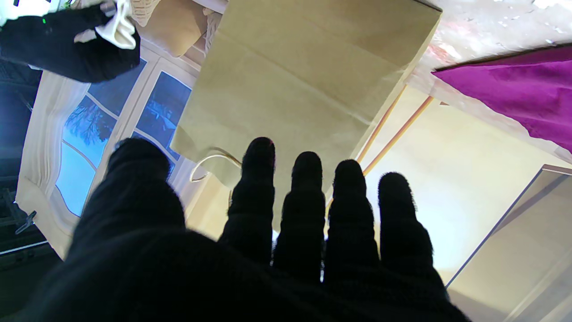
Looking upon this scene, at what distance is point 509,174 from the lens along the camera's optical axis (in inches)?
20.58

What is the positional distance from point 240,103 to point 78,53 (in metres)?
0.199

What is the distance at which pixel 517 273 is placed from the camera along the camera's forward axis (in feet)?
1.664

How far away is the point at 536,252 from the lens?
19.38 inches

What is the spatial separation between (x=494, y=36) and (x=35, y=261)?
3663 millimetres

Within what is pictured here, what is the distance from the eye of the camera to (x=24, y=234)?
238.9 cm

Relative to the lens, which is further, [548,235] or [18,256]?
[18,256]

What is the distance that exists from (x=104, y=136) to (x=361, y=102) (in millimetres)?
1021

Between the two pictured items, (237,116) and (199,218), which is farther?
(199,218)

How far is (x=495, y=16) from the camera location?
18.3cm

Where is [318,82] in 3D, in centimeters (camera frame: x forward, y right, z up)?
(24.3, 3.0, 7.4)

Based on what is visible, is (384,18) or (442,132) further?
(442,132)

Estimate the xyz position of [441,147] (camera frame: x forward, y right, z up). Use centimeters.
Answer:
(57.6, 36.4, 2.4)

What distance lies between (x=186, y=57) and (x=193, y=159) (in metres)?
0.632

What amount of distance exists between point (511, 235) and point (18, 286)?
3481 millimetres

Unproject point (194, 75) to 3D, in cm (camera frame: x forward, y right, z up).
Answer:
(79.4, -30.6, 26.7)

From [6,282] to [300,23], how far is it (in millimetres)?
3422

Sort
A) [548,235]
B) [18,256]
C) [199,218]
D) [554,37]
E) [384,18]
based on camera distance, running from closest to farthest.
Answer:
[554,37] < [384,18] < [548,235] < [199,218] < [18,256]

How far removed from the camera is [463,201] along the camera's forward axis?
562mm

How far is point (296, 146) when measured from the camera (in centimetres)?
25.3

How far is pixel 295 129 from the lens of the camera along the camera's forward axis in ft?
0.830

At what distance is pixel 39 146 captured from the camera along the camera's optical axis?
1.058 metres

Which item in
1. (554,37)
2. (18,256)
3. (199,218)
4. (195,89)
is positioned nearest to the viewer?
(554,37)
